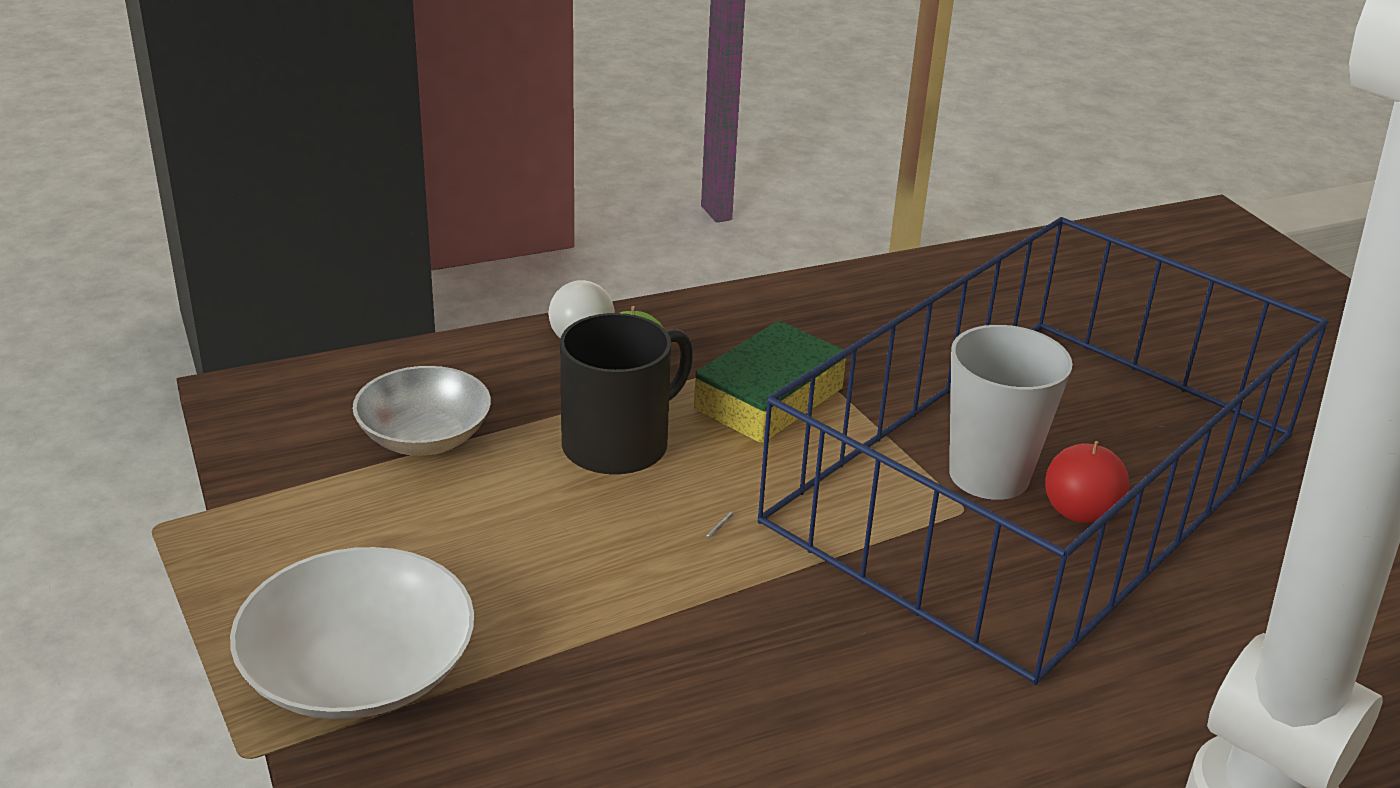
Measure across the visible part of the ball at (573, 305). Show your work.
Physical span ≈ 5.3 cm
Edge pixels: (549, 317), (605, 291)
Span in pixels = √((605 − 549)² + (317 − 291)²) = 62 px
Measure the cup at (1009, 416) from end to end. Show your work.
Physical span ≈ 13.1 cm
Edge pixels: (1008, 498), (1012, 326)
Span in pixels = √((1012 − 1008)² + (498 − 326)²) = 172 px
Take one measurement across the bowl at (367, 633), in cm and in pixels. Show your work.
Physical span ≈ 15.0 cm
Edge pixels: (231, 633), (471, 633)
Span in pixels = 471 − 231 = 240 px
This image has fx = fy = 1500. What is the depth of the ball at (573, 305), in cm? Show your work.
Distance = focal length × physical span ÷ span in pixels = 1500 × 5.3 ÷ 62 = 128.2 cm
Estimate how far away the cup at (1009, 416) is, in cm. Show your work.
Distance = focal length × physical span ÷ span in pixels = 1500 × 13.1 ÷ 172 = 114.2 cm
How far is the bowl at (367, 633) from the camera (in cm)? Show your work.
Distance = focal length × physical span ÷ span in pixels = 1500 × 15.0 ÷ 240 = 93.8 cm
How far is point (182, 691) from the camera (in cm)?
212.7
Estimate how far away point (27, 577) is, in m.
2.311
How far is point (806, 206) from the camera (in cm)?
347.0
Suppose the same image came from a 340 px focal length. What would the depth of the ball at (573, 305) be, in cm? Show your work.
Distance = focal length × physical span ÷ span in pixels = 340 × 5.3 ÷ 62 = 29.1 cm
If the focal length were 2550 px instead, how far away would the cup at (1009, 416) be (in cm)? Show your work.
Distance = focal length × physical span ÷ span in pixels = 2550 × 13.1 ÷ 172 = 194.2 cm
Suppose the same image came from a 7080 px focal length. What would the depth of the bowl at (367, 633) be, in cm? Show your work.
Distance = focal length × physical span ÷ span in pixels = 7080 × 15.0 ÷ 240 = 442.5 cm
